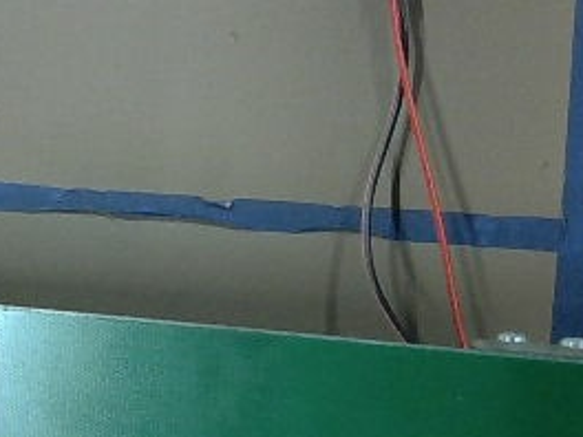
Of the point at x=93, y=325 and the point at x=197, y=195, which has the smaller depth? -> point at x=93, y=325
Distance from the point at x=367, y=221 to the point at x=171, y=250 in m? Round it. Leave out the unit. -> 0.07
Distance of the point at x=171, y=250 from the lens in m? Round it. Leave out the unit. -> 0.33
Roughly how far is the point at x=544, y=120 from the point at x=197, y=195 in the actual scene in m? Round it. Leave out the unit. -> 0.11
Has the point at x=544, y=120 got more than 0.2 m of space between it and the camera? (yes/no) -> yes
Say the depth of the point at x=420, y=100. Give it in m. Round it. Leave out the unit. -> 0.33
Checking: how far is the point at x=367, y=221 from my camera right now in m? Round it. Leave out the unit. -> 0.31
